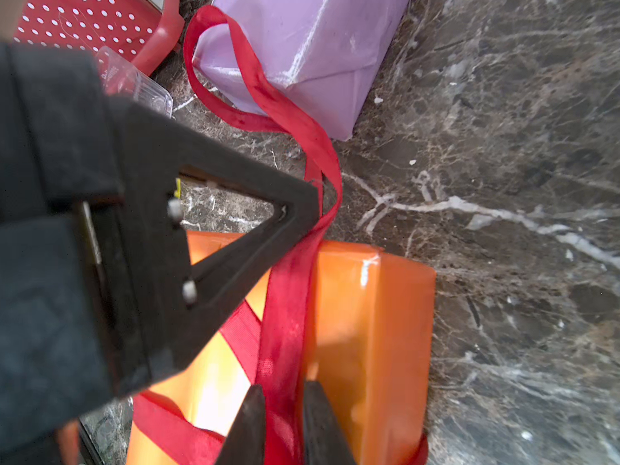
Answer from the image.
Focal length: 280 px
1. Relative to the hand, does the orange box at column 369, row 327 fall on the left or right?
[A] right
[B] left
A
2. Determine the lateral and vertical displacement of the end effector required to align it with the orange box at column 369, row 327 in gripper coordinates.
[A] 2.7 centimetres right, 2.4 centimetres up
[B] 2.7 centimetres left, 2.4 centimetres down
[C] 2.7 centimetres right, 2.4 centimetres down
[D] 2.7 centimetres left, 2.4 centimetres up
A
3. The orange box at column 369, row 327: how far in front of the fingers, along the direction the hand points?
0.6 centimetres
